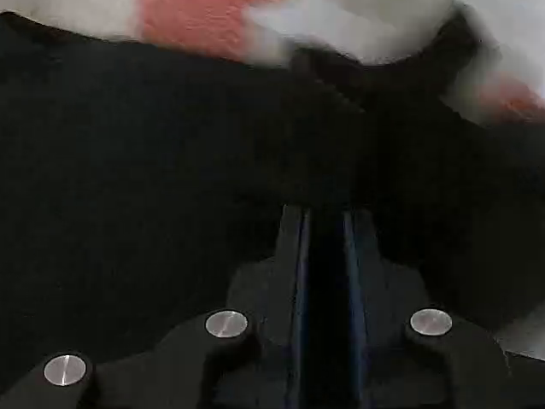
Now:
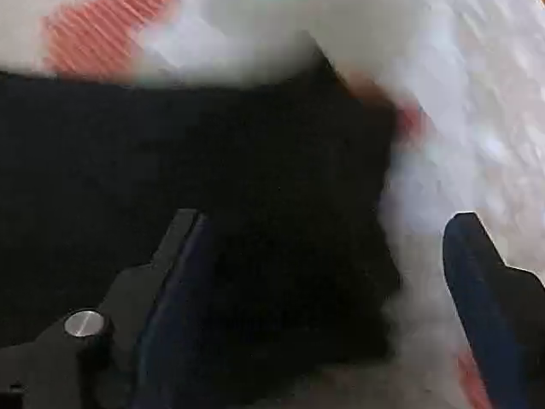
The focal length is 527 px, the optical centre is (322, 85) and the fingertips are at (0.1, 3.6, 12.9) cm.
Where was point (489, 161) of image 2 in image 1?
out of view
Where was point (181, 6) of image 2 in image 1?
out of view
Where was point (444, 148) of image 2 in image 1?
out of view
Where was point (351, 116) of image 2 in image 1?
[511, 126]
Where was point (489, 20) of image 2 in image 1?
out of view
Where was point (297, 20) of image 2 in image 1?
[438, 9]
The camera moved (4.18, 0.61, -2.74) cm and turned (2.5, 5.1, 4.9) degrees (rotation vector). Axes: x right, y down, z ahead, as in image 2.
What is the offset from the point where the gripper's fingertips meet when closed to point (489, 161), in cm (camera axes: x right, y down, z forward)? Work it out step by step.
In image 1: out of view, so can't triangulate
Estimated depth: about 20.4 cm
Right of the camera: about 6.7 cm
Down from the camera: about 3.1 cm
From the fingertips = (right, down, depth) - fingertips = (6.7, 3.1, 20.4) - (0.1, 3.6, 12.9) = (6.6, -0.5, 7.5) cm
Between the fingers? no
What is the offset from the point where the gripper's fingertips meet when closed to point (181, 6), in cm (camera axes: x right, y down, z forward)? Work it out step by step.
In image 1: out of view, so can't triangulate
Estimated depth: about 27.8 cm
Right of the camera: about -7.7 cm
Down from the camera: about -4.3 cm
From the fingertips = (right, down, depth) - fingertips = (-7.7, -4.3, 27.8) - (0.1, 3.6, 12.9) = (-7.8, -7.9, 14.9) cm
Between the fingers? no
